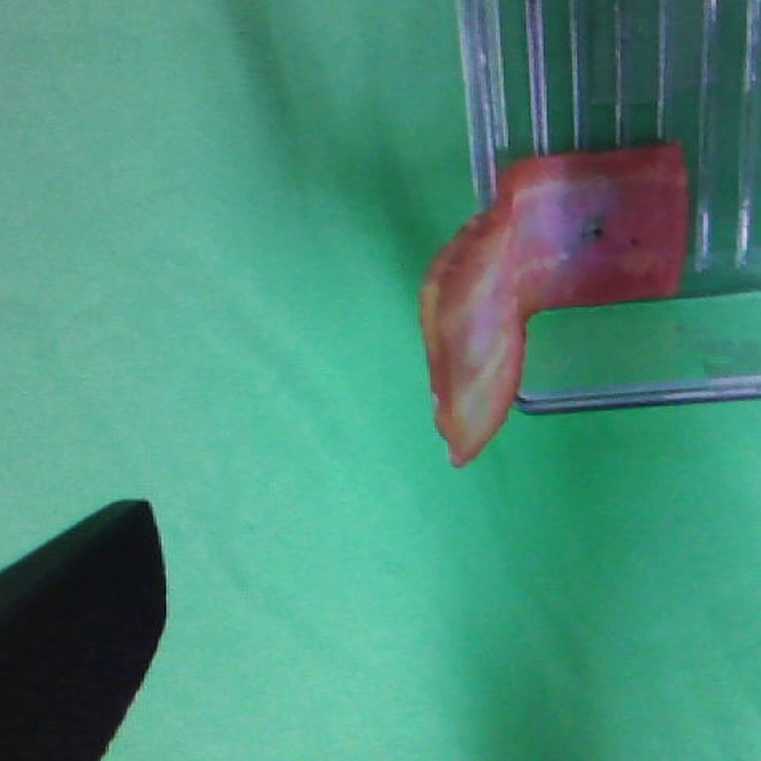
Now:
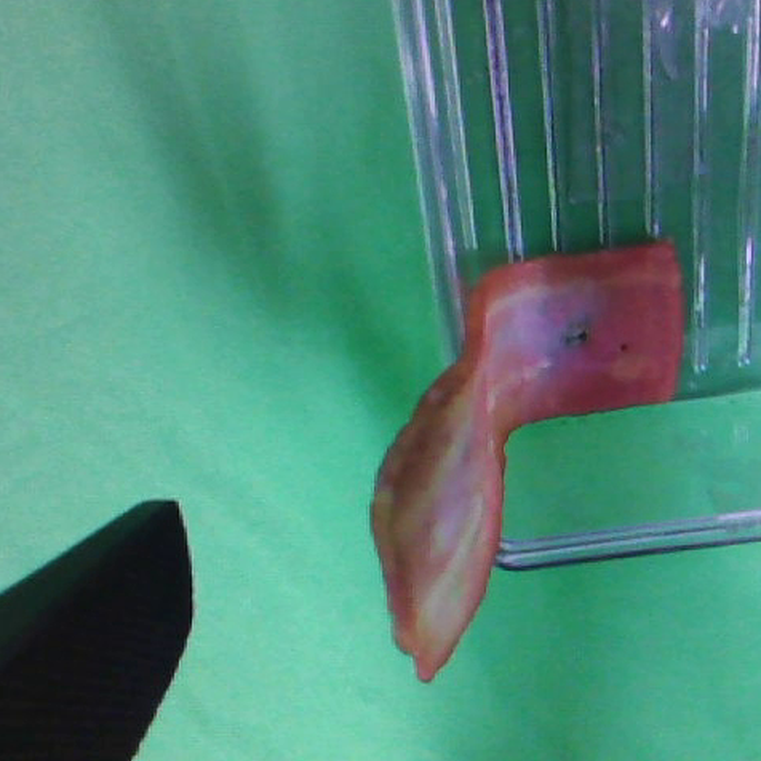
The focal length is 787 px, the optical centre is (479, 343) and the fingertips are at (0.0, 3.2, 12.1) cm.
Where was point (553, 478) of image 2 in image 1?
[566, 353]
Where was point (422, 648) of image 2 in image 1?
[457, 434]
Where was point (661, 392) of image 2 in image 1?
[665, 287]
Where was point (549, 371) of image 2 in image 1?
[566, 263]
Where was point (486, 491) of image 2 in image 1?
[510, 336]
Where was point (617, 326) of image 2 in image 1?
[629, 222]
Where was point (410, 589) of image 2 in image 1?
[449, 378]
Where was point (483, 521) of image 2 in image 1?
[507, 359]
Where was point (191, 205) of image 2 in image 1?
[258, 89]
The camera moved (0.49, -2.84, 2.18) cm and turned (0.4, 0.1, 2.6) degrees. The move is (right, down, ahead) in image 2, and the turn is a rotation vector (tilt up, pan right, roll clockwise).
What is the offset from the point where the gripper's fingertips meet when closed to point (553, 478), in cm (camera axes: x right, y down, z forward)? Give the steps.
Match in image 1: (566, 353)
Lens distortion: small
Corrected for the turn = (566, 353) rotated by (-0.4, -0.1, -2.6) degrees = (565, 355)
Parallax in y = 355 - 478 = -123 px
Pixels from centre = 355 - 343 = 12 px
Depth = (focal length × move down - pixels from centre × move ahead) / parallax = (787 × (-2.84) - 12 × 2.18) / (-123) = (-2235.08 - 26.16) / (-123) = -2261.24 / (-123) = 18.4 cm
Right of the camera = (x - centre x) × depth / focal length = (553 - 479) × 18.4 / 787 = 1.7 cm
Down from the camera = (y - centre y) × depth / focal length = (478 - 343) × 18.4 / 787 = 3.2 cm
Offset = (right, down, depth) - fingertips = (1.7, 3.2, 18.4) - (0.0, 3.2, 12.1) = (1.7, 0.0, 6.3) cm
Between the fingers? no
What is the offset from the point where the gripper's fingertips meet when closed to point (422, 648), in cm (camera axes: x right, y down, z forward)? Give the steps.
Match in image 1: (457, 434)
Lens distortion: small
Corrected for the turn = (457, 434) rotated by (-0.4, -0.1, -2.6) degrees = (460, 441)
Parallax in y = 441 - 648 = -207 px
Pixels from centre = 441 - 343 = 98 px
Depth = (focal length × move down - pixels from centre × move ahead) / parallax = (787 × (-2.84) - 98 × 2.18) / (-207) = (-2235.08 - 213.64) / (-207) = -2448.72 / (-207) = 11.8 cm
Right of the camera = (x - centre x) × depth / focal length = (422 - 479) × 11.8 / 787 = -0.9 cm
Down from the camera = (y - centre y) × depth / focal length = (648 - 343) × 11.8 / 787 = 4.6 cm
Offset = (right, down, depth) - fingertips = (-0.9, 4.6, 11.8) - (0.0, 3.2, 12.1) = (-0.9, 1.4, -0.3) cm
Between the fingers? maybe
